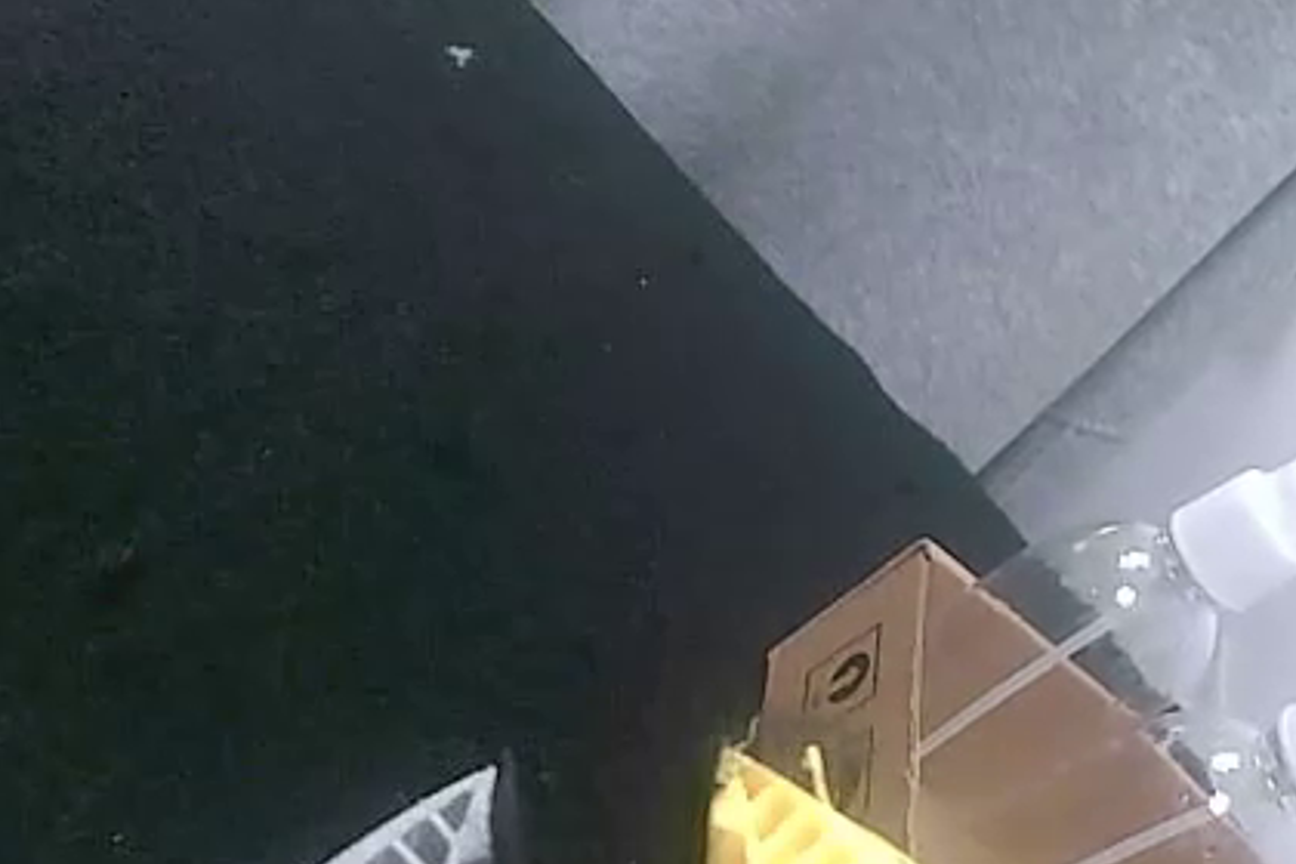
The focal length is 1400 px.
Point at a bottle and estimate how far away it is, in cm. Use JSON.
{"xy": [1137, 587], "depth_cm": 28.1}
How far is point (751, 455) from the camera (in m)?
0.39
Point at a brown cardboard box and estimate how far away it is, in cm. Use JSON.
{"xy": [911, 643], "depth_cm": 29.7}
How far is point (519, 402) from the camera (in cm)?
32.9
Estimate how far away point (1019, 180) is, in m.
0.61
